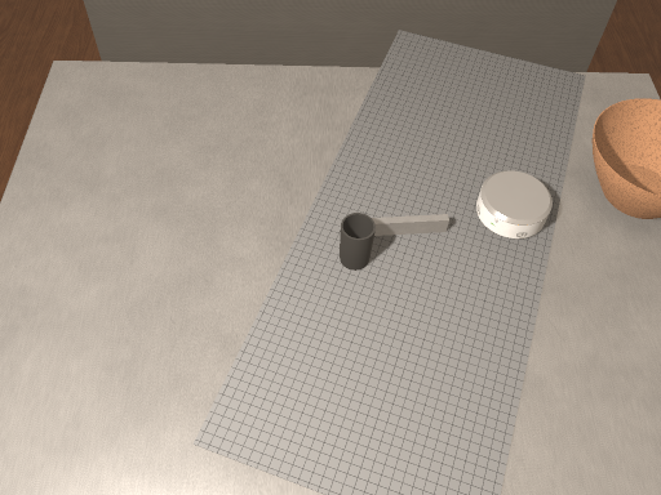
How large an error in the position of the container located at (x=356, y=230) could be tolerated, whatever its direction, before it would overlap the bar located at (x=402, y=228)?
0.013 m

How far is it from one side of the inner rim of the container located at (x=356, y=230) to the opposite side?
0.033 m

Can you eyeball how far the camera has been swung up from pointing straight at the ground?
36 degrees

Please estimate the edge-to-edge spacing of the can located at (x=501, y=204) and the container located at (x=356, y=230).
0.145 m

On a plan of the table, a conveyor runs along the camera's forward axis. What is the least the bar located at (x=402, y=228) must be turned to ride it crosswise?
5 degrees

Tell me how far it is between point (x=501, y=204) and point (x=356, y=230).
0.176 m

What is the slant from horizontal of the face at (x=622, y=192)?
67 degrees

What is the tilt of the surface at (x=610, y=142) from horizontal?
62 degrees

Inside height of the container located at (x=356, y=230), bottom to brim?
0.056 m

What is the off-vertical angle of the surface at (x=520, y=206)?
90 degrees

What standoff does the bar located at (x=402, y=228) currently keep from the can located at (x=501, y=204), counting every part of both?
0.044 m

